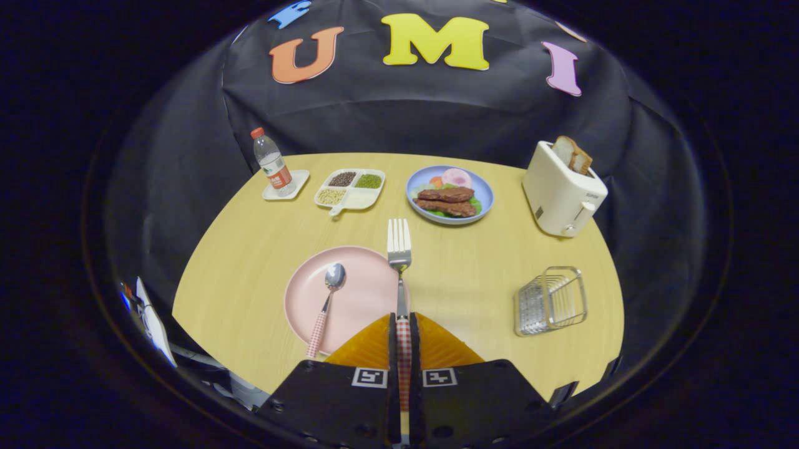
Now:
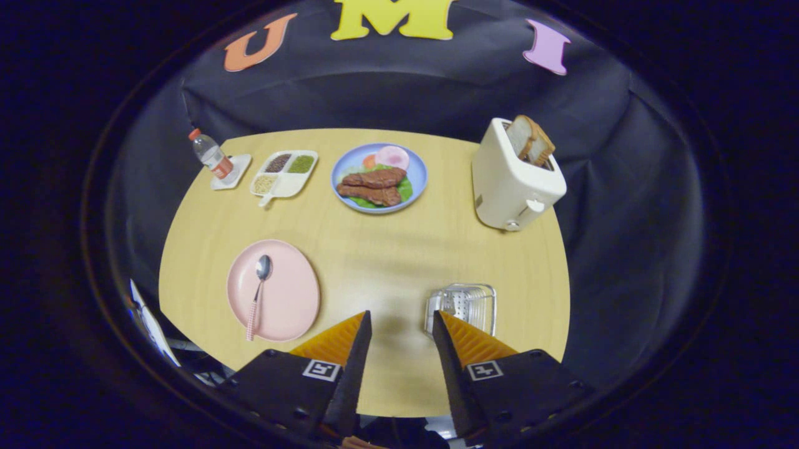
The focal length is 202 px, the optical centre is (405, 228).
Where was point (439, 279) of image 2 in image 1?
[518, 281]
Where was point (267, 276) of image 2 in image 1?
[340, 285]
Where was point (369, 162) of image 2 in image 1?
[436, 182]
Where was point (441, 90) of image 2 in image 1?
[485, 120]
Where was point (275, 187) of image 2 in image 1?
[345, 199]
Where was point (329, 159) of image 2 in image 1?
[397, 178]
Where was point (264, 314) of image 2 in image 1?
[331, 326]
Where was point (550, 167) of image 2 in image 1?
[591, 176]
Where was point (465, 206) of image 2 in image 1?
[526, 219]
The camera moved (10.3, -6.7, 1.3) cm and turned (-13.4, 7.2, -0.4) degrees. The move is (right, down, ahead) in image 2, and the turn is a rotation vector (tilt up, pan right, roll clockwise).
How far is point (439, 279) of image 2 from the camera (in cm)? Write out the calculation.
In image 1: (518, 281)
Lens distortion: too large to triangulate
Estimated depth ≈ 33.7 cm
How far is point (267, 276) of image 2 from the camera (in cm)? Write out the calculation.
In image 1: (340, 285)
Lens distortion: too large to triangulate
Estimated depth ≈ 29.4 cm
